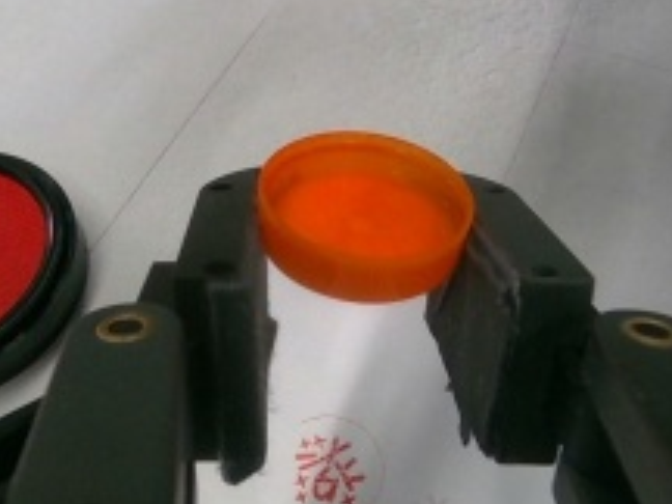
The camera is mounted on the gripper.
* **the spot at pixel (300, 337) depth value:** 163 mm
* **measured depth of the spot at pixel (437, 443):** 148 mm
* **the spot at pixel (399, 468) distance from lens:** 145 mm
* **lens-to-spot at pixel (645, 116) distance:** 205 mm
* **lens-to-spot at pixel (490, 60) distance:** 218 mm
